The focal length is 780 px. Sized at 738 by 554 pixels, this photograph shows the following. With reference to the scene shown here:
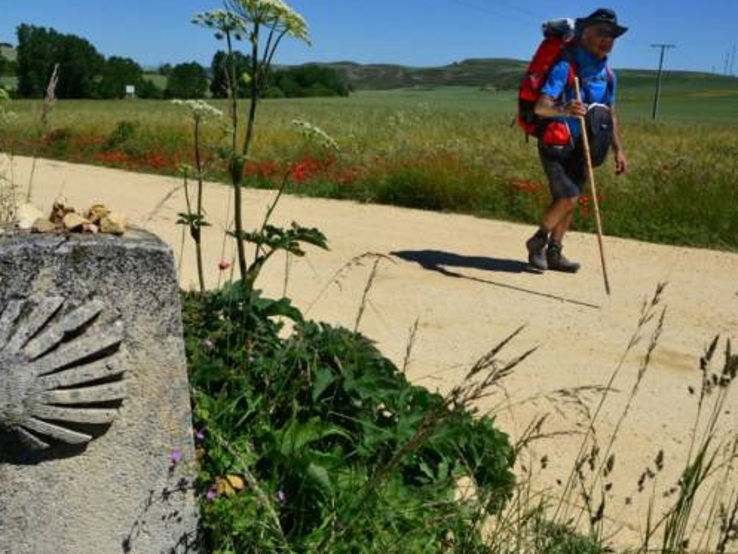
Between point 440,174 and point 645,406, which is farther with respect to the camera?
point 440,174

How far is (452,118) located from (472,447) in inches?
1244

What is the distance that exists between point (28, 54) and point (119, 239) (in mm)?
80090

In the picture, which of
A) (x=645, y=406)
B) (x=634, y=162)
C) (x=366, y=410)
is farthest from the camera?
(x=634, y=162)

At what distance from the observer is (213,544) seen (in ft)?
7.49

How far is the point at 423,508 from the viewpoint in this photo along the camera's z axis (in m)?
2.46

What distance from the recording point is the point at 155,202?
32.9ft

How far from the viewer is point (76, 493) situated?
6.67 feet

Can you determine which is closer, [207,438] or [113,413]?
[113,413]

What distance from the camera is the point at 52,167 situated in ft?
47.6

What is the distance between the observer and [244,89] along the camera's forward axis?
11.2 ft

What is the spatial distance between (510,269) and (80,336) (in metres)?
5.33

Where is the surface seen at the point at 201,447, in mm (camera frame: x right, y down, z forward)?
(-537, 546, 2521)

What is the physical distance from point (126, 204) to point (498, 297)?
5643 mm

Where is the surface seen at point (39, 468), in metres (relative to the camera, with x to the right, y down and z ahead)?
(-0.82, 0.48, 1.98)

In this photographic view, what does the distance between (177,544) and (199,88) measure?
2.89 metres

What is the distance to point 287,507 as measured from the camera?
7.84 feet

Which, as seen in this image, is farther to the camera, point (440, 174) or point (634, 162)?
point (634, 162)

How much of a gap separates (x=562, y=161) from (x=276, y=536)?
4951 mm

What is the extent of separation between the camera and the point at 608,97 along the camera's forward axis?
21.3ft

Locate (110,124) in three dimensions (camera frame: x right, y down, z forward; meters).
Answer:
(-6.62, -3.92, 20.13)

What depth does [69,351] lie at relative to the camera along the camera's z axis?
1882 mm

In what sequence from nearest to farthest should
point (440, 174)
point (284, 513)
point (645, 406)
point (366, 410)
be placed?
point (284, 513)
point (366, 410)
point (645, 406)
point (440, 174)
